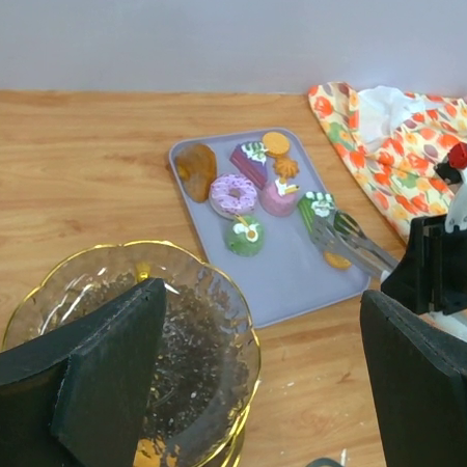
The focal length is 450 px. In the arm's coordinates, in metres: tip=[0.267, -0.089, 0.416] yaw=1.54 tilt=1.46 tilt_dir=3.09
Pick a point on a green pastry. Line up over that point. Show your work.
Green pastry: pixel (245, 234)
Going straight down, the gripper lands at: (200, 405)
Offset right in the picture ≈ 0.059 m
Offset up in the picture ≈ 0.267 m
Picture right, in the arm's axes = (cos(yaw), sin(yaw)) = (cos(1.54), sin(1.54)) = (0.031, 1.000)
Picture up, in the arm's axes = (-sin(yaw), cos(yaw)) = (-1.000, 0.031)
Move = offset right * picture right + offset up * picture up = 0.059 * (0.031, 1.000) + 0.267 * (-1.000, 0.031) = (-0.265, 0.067) m
Target = tip + move = (0.267, -0.089) + (-0.265, 0.067) = (0.002, -0.022) m
Length of the move = sqrt((-0.265)^2 + 0.067^2) = 0.273 m
Lined up to begin with (within 0.02 m)? 0.273 >= 0.02, so no
